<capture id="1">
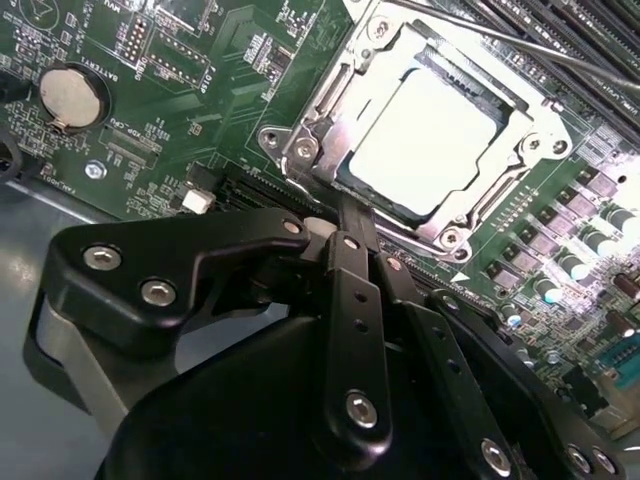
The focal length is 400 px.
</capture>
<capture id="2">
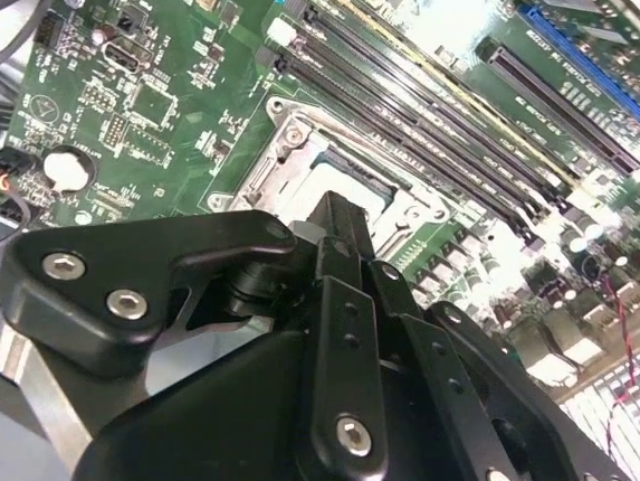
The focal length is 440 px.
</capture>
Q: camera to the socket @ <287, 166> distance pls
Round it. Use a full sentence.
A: The socket @ <287, 166> has a depth from the camera of 8 inches.
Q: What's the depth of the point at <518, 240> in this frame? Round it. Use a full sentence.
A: In camera coordinates, the point at <518, 240> has a depth of 9 inches.
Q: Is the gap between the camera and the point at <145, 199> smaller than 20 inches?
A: yep
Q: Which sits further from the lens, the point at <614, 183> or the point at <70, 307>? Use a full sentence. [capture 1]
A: Out of the point at <70, 307> and the point at <614, 183>, the one further from the camera is the point at <614, 183>.
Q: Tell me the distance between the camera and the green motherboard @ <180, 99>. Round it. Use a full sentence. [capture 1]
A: The range from the camera to the green motherboard @ <180, 99> is 6 inches.
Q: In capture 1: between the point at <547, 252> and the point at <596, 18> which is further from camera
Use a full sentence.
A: From the camera's viewpoint, the farther of the point at <547, 252> and the point at <596, 18> is the point at <547, 252>.
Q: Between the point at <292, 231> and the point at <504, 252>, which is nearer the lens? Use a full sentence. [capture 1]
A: Depth-wise, of the point at <504, 252> and the point at <292, 231>, the nearer is the point at <292, 231>.
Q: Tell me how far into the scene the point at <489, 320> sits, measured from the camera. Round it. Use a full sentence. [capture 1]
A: From the lens, the point at <489, 320> is about 7 inches away.
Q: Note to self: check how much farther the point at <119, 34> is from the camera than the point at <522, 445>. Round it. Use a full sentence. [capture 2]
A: The camera's distance to the point at <119, 34> is greater than its distance to the point at <522, 445> by 3 inches.
